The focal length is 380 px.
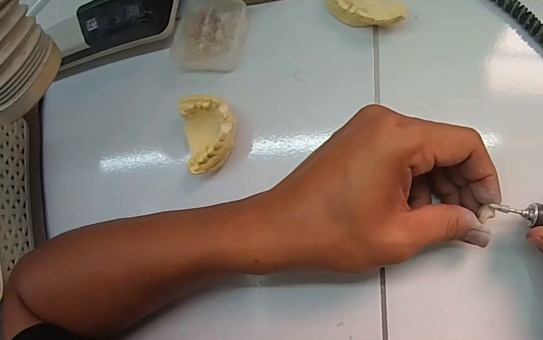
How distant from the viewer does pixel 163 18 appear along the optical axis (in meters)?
0.28

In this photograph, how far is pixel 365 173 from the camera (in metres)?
0.18

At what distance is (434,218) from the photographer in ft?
0.65

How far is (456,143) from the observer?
181mm

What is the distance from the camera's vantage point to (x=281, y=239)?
19.9cm

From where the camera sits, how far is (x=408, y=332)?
0.24 meters

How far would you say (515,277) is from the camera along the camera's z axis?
0.21 metres

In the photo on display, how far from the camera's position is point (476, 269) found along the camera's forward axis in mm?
222

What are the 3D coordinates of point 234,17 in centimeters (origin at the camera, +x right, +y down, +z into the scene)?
(-3.6, -11.8, 28.7)

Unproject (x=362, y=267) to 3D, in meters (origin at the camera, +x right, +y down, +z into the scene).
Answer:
(0.047, 0.051, 0.192)

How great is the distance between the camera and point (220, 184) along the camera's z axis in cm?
27.7
